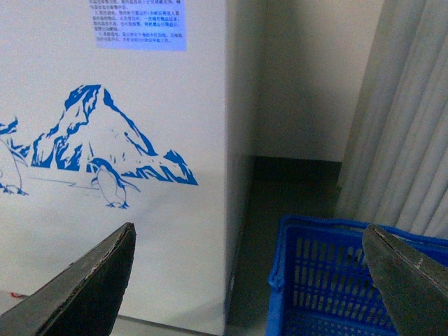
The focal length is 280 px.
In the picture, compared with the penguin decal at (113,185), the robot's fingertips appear lower.
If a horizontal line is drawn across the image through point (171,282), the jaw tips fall above it.
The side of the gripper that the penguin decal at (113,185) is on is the left.
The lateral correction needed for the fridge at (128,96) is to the left.
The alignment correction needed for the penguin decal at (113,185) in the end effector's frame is 6 inches to the left and 5 inches down.
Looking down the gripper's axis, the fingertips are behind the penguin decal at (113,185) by 9 inches.
